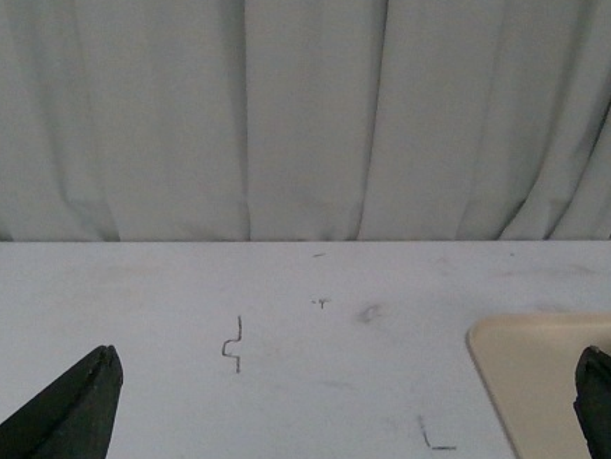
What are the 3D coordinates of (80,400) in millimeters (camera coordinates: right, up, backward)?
(-33, -25, -81)

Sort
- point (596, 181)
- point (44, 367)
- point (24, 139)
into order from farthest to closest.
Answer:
1. point (596, 181)
2. point (24, 139)
3. point (44, 367)

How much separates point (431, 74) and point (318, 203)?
169 millimetres

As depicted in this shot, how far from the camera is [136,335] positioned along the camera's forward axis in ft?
1.591

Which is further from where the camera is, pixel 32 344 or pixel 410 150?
pixel 410 150

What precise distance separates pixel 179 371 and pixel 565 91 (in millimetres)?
430

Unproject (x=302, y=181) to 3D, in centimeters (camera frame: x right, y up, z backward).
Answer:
(-0.3, 4.8, -56.2)

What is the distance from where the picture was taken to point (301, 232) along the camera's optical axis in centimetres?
60.8

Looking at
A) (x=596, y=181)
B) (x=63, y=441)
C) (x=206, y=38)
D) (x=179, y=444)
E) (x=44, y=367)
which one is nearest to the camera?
(x=63, y=441)

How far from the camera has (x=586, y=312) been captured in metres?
0.509

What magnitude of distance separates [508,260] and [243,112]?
0.317m

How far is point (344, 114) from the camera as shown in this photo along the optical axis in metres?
0.521

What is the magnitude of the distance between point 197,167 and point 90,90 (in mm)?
121

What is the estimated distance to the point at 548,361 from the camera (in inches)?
18.35

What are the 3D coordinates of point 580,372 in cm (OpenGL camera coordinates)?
(5.0, -2.6, -10.2)

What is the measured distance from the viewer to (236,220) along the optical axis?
593 millimetres

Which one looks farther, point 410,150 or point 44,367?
point 410,150

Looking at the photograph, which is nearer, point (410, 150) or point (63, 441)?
point (63, 441)

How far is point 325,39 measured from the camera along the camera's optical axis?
47.8 cm

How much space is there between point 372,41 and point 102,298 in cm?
34.3

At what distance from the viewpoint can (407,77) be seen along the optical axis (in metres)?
0.502

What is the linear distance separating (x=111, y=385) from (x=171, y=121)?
44.9 cm

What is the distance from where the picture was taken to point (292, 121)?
20.44 inches
